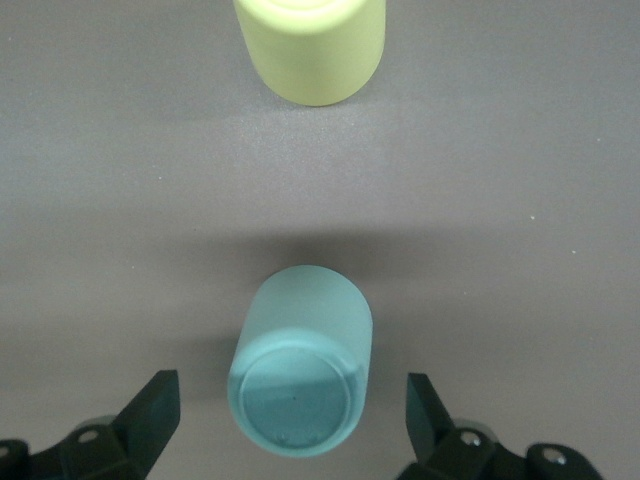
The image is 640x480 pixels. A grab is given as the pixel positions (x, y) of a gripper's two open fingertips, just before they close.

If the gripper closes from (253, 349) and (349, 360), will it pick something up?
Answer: No

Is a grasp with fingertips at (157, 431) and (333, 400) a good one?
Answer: No

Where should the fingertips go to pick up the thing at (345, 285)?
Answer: [[219, 341], [384, 368]]

